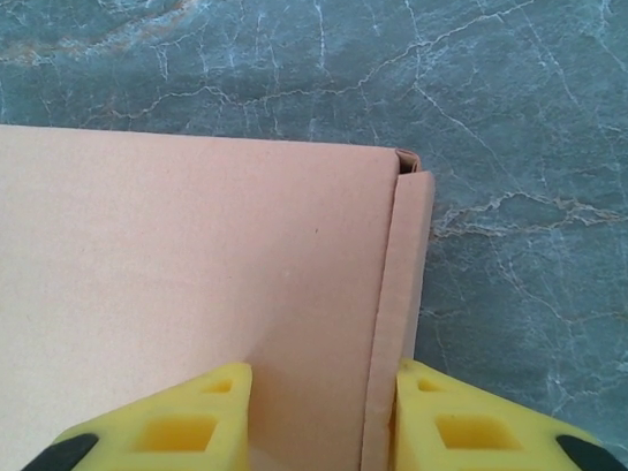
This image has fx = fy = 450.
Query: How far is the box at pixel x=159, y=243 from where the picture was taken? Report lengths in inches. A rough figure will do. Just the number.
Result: 4
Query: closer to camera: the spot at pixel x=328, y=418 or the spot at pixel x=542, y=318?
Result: spot at pixel x=328, y=418
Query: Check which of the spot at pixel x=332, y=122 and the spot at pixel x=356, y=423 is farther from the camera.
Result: spot at pixel x=332, y=122
